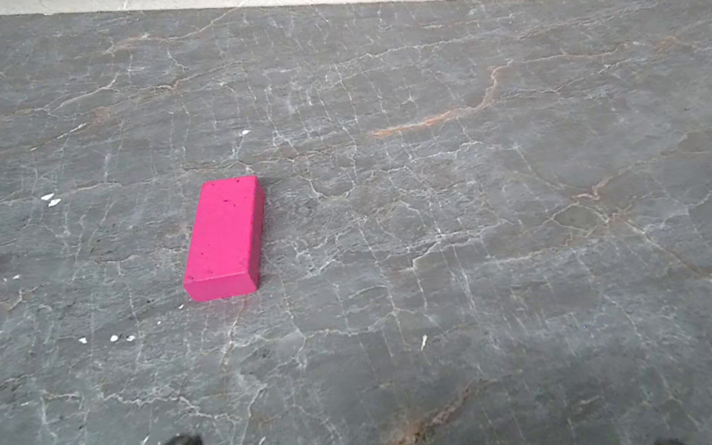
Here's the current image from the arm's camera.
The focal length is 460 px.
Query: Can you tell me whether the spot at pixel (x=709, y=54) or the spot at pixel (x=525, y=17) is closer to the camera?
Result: The spot at pixel (x=709, y=54).
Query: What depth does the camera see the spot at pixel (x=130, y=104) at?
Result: 338 mm.
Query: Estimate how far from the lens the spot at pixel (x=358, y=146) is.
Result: 279 mm.
